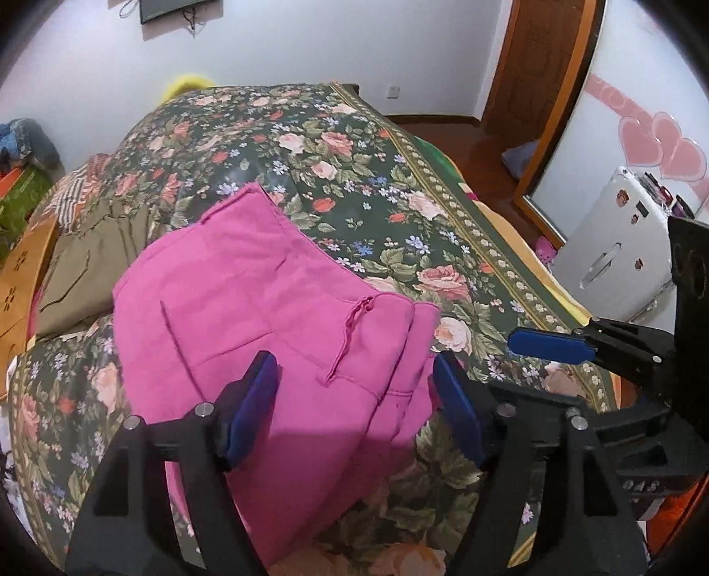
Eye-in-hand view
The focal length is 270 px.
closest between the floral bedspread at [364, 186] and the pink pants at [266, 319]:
pink pants
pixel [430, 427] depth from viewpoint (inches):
5.1
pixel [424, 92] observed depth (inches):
60.8
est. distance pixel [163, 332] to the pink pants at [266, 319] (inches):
2.4
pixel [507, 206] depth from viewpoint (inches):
49.0
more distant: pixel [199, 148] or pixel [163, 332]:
pixel [199, 148]
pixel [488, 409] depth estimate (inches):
2.9
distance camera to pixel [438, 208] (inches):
13.7
